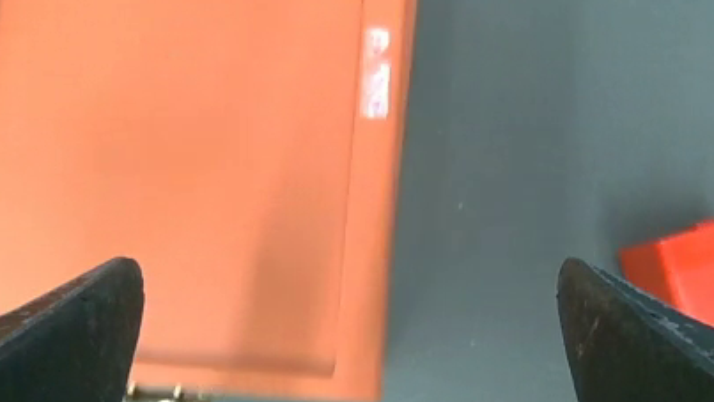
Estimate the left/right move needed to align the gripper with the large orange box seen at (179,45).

left: 0.062m

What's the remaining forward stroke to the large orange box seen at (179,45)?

approx. 0.113m

